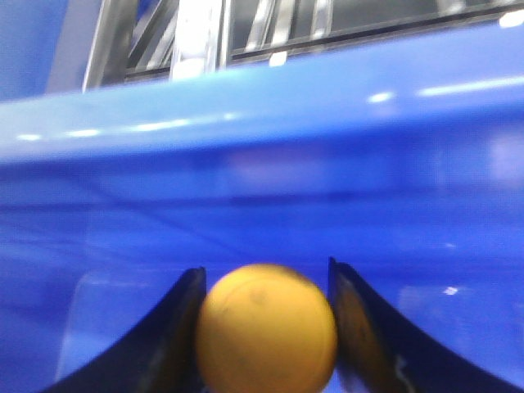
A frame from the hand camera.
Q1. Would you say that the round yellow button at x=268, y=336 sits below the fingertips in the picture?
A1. Yes.

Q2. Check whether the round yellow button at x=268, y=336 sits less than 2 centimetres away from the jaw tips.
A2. No.

